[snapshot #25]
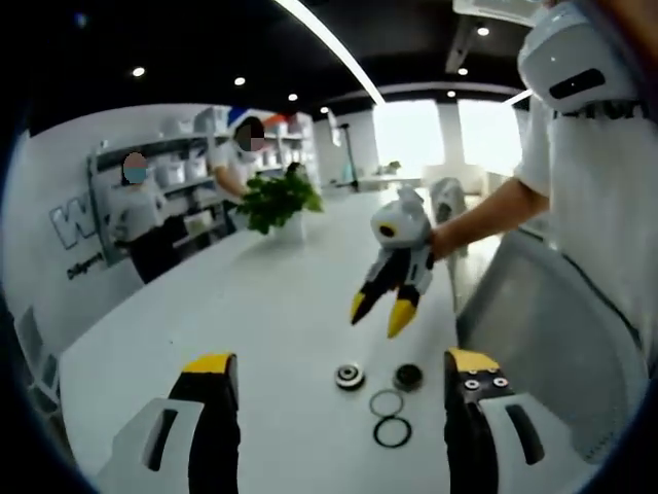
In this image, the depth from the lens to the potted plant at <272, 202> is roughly 32.0 inches.
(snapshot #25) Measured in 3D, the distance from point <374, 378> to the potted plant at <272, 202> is 28.4 inches.
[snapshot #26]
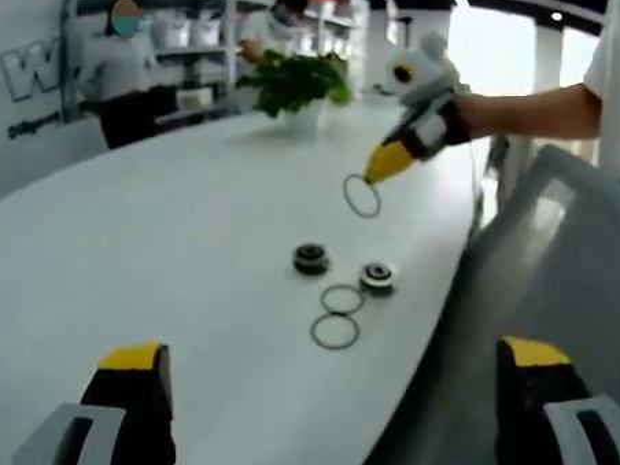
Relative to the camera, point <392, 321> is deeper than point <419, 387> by 2.2 inches.
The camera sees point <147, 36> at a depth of 61.8 inches.
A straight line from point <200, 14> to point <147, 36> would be 37.2 inches long.
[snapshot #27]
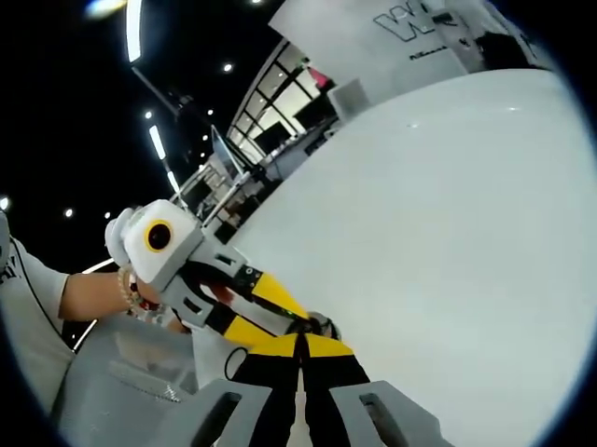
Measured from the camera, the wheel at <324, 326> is 5.0 inches away.
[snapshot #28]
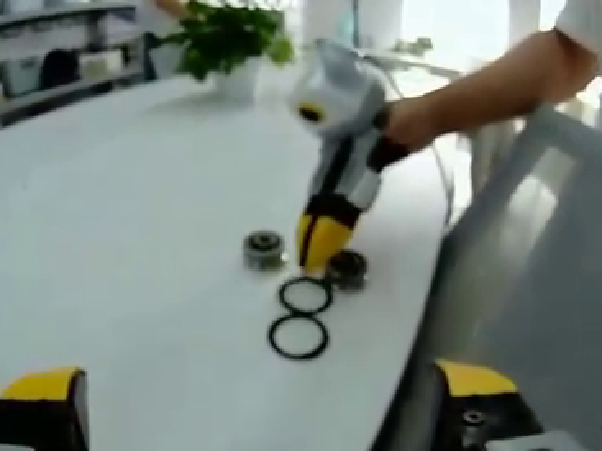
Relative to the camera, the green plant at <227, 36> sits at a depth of 31.2 inches.
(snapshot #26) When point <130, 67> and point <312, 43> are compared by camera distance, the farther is point <312, 43>.
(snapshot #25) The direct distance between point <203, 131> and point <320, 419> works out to 111.6 inches.
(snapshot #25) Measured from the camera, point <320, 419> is 8.9 inches away.
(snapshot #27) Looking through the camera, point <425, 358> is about 3.1 inches away.
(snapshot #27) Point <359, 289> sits 6.1 inches from the camera.
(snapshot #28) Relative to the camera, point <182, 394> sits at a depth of 8.1 inches.
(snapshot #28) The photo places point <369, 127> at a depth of 11.7 inches.
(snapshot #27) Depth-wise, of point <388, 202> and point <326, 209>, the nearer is point <388, 202>.
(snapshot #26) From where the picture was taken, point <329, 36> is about 135.1 inches away.
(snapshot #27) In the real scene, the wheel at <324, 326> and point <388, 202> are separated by 6.2 inches, point to point.
